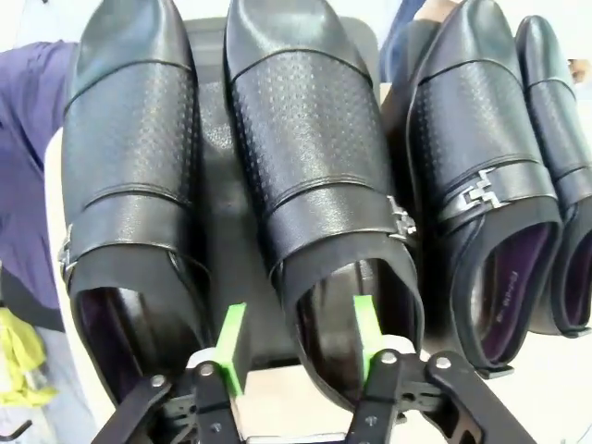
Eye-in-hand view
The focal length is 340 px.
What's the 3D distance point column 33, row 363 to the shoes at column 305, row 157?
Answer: about 140.2 cm
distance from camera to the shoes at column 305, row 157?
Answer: about 17.7 cm
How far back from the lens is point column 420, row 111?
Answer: about 20.5 cm
